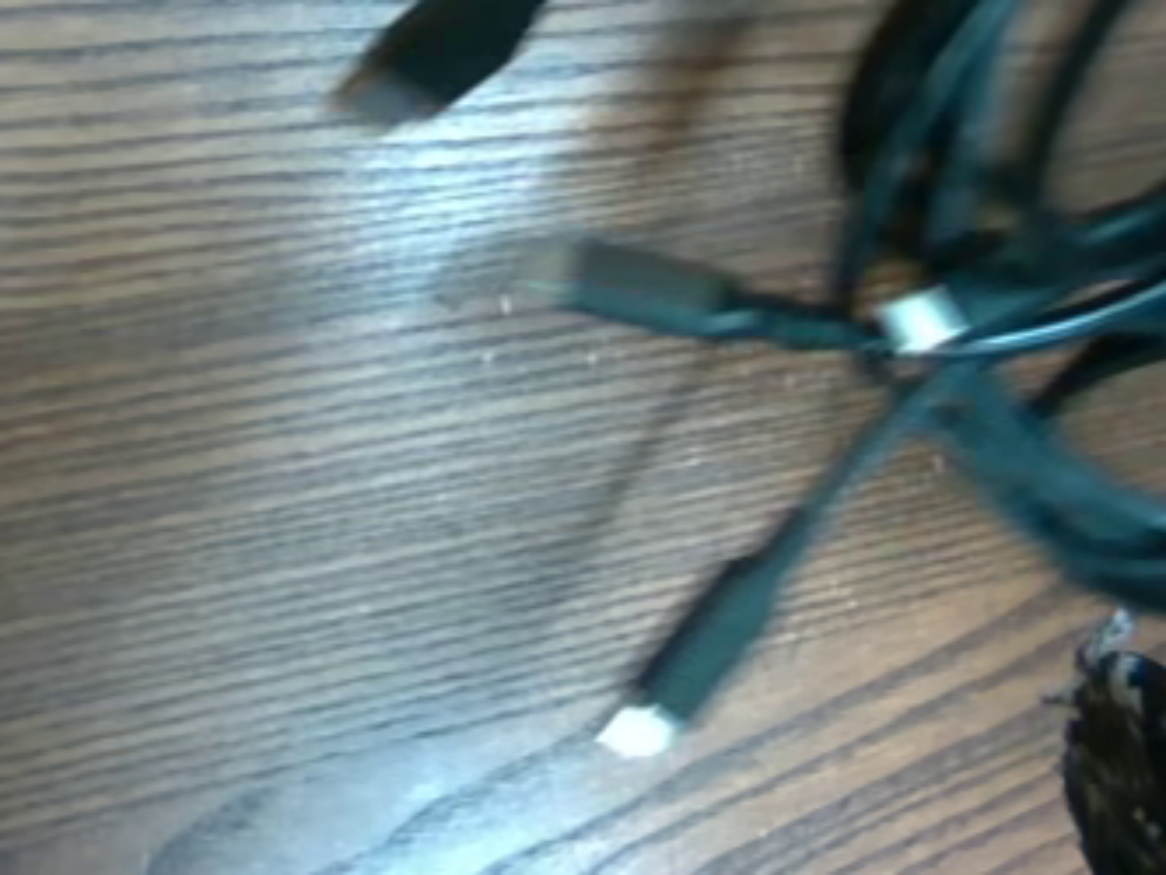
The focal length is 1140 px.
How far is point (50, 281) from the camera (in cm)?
19.5
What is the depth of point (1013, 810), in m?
0.246
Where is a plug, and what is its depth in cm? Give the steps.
Position in the image: (446, 47)
Edges: (418, 0), (483, 83)
Apparent size = √((483 - 418)² + (83 - 0)²) = 105 px
True size ≈ 1.9 cm
Depth = focal length × true size / apparent size = 1140 × 1.9 / 105 = 20.6 cm
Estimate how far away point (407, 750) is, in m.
0.214
